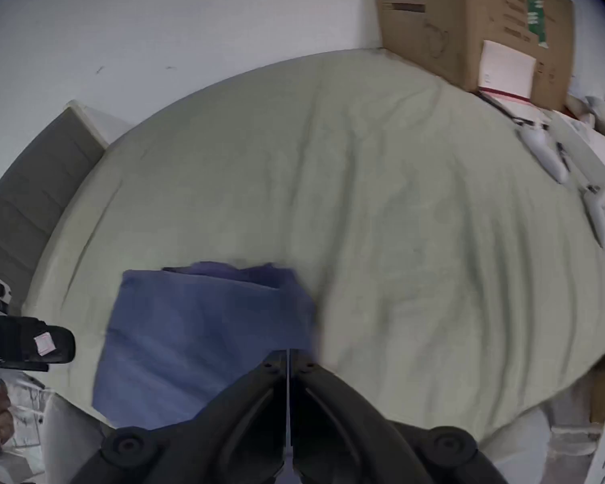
From the lens, the spot at pixel column 286, row 79 is about 0.576 m away.
From the lens, the spot at pixel column 244, row 348 is about 0.170 m away.
From the lens, the spot at pixel column 422, row 376 is about 0.144 m away.
